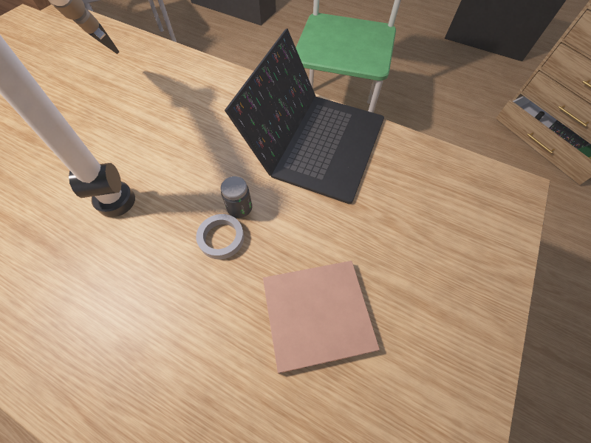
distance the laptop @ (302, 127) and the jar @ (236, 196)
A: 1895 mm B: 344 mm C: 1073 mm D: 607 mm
B
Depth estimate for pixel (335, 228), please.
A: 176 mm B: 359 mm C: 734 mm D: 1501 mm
C
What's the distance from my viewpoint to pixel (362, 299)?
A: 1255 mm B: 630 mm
B
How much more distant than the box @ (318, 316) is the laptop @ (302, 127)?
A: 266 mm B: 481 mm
A
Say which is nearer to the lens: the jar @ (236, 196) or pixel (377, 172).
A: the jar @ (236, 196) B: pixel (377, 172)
A
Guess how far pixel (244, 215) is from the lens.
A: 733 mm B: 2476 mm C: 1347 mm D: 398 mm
A
